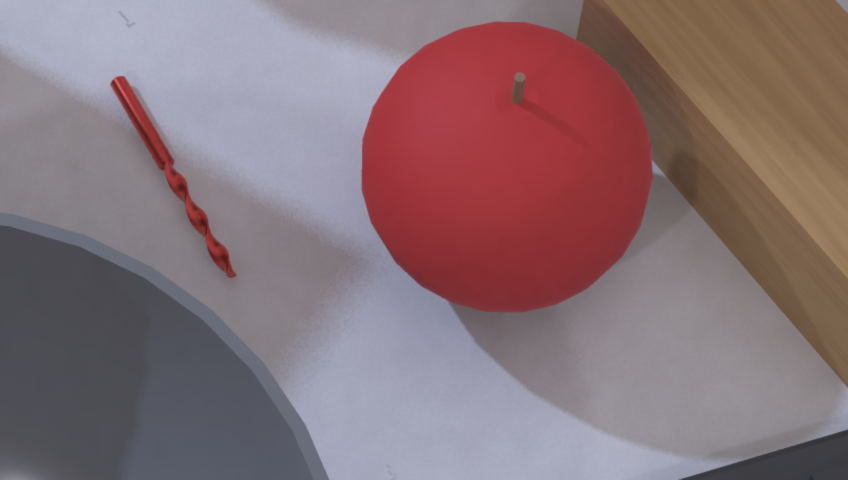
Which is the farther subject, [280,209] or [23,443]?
[280,209]

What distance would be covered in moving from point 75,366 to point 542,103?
12.3cm

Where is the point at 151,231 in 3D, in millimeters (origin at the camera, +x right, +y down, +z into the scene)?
(-70, -2, 546)

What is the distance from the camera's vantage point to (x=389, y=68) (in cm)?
57.1

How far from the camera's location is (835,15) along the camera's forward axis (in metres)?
0.54

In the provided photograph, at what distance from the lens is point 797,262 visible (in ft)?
1.71

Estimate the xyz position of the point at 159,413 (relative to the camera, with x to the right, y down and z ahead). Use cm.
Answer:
(-6.0, 3.9, 48.4)

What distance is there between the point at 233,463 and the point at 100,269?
53 mm

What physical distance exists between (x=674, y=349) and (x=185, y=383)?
132 mm

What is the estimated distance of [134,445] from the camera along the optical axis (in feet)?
1.61

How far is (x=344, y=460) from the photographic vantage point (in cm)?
52.1

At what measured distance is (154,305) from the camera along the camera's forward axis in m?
0.46

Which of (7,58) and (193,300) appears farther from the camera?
(7,58)

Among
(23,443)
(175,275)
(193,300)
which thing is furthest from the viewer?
(175,275)

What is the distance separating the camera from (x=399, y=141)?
0.50m

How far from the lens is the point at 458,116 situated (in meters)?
0.49

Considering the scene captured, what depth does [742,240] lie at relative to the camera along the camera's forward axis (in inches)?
21.29

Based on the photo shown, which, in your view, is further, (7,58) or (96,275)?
(7,58)

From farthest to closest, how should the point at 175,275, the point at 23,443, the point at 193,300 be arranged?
1. the point at 175,275
2. the point at 23,443
3. the point at 193,300

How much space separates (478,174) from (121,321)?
0.09 m

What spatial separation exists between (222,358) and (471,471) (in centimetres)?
9.0

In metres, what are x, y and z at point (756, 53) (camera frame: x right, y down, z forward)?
(0.082, -0.046, 0.529)

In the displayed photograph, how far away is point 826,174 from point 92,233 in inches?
7.28
